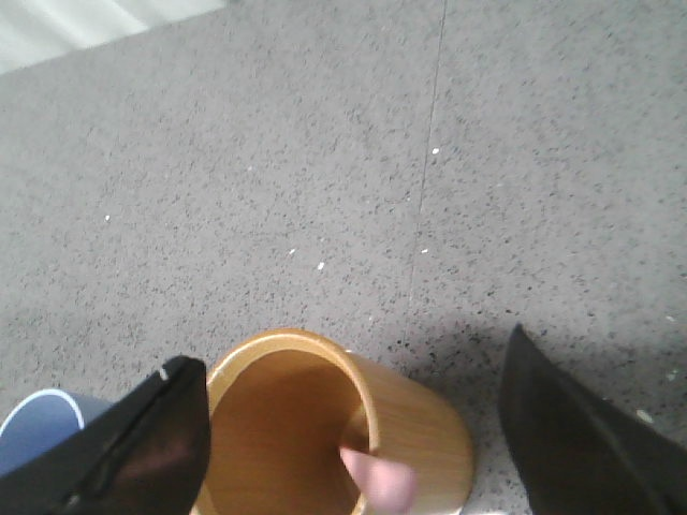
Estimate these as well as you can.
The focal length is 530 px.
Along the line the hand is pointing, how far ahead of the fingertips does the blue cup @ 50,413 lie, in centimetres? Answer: around 15.1 cm
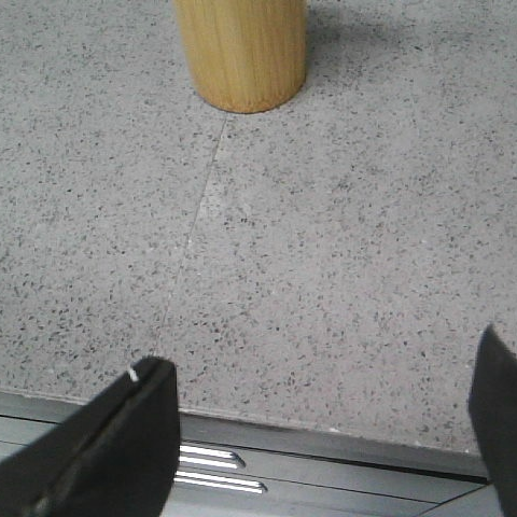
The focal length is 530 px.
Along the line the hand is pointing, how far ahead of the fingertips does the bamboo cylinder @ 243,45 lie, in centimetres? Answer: around 23.2 cm
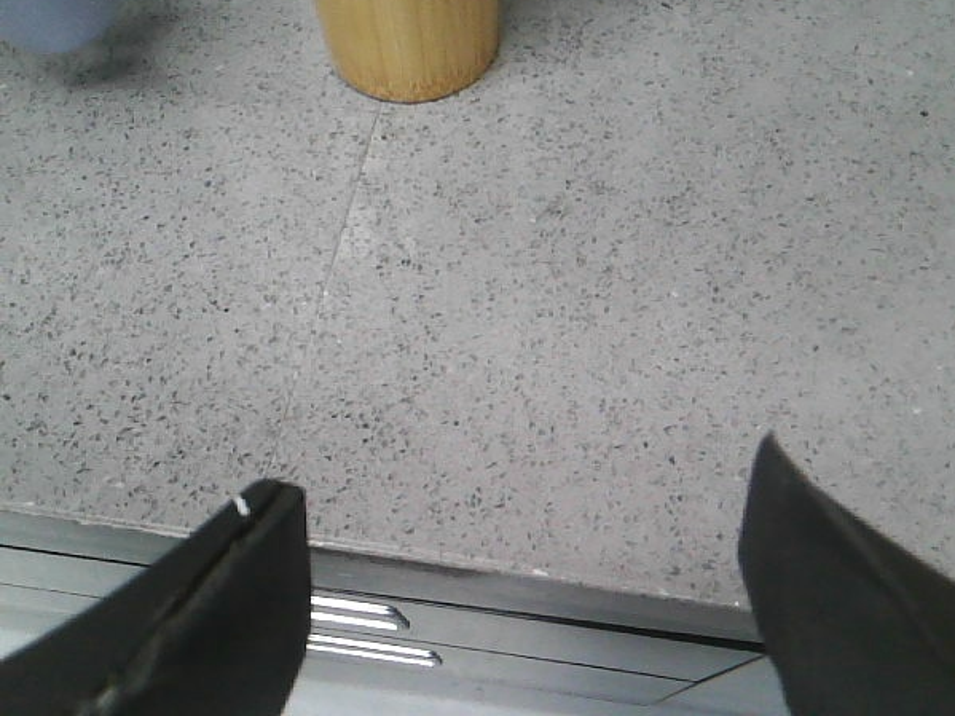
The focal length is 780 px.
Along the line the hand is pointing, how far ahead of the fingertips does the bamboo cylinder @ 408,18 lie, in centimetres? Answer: around 23.6 cm
